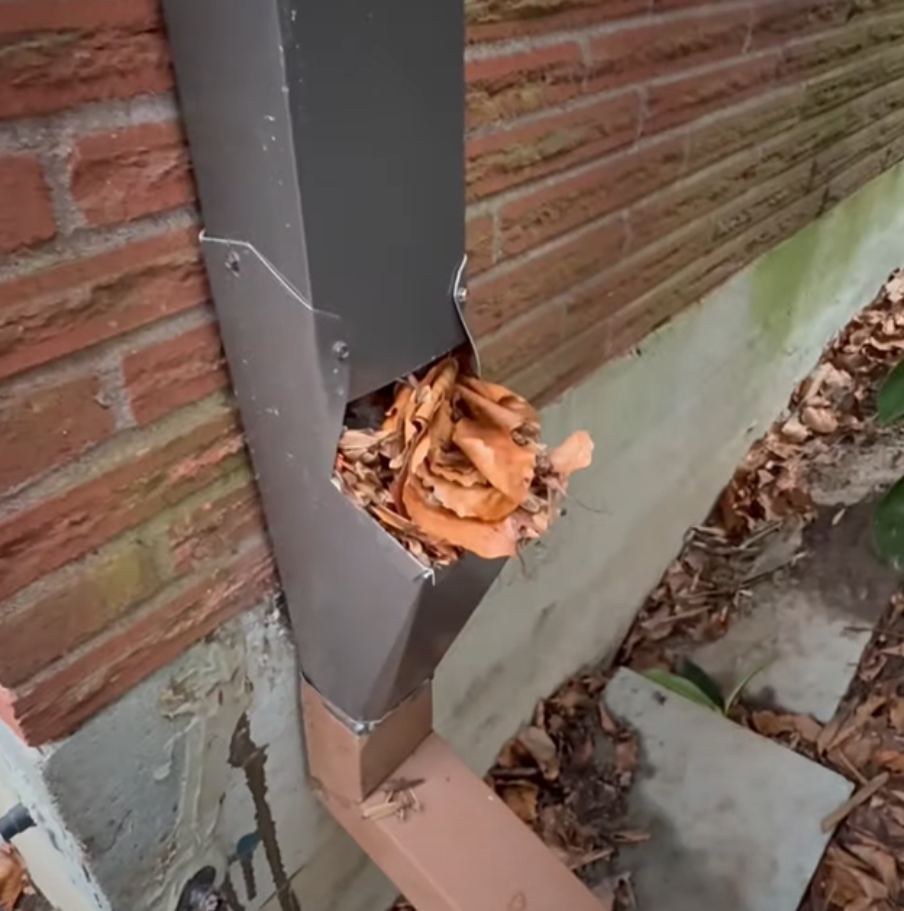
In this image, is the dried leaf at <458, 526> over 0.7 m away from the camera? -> yes
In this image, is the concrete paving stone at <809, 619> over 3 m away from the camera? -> no
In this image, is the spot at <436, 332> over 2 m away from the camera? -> no
